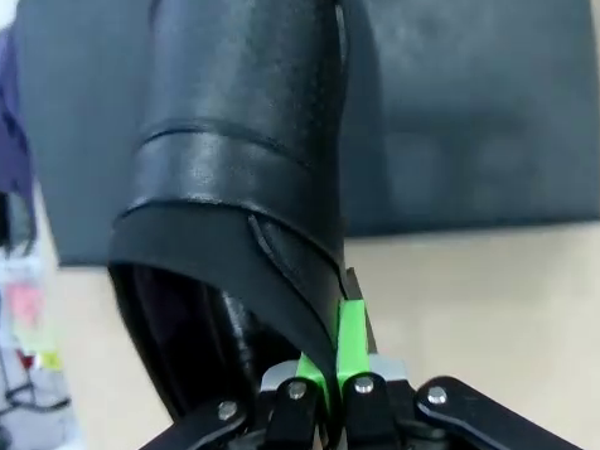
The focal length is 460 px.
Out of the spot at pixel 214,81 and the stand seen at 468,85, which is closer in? The nearer one is the spot at pixel 214,81.
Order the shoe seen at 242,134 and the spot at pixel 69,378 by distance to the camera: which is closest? It's the shoe seen at 242,134.
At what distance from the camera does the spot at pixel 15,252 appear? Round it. That's 150 cm.
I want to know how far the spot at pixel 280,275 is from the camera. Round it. Looks like 12 cm.
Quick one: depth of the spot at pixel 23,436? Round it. Approximately 186 cm.
